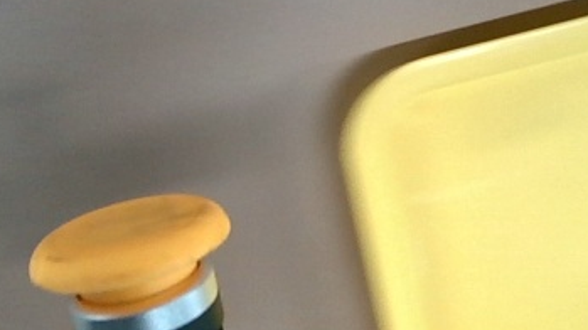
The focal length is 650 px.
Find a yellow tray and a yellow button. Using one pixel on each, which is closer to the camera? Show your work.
Yellow tray: at (566, 202), depth ~ 31.0 cm
Yellow button: at (135, 266), depth ~ 11.9 cm
Comparison: 11.9 < 31.0
Closer to the camera: yellow button
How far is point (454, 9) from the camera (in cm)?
27.1
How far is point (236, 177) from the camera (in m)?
0.300
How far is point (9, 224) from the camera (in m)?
0.308
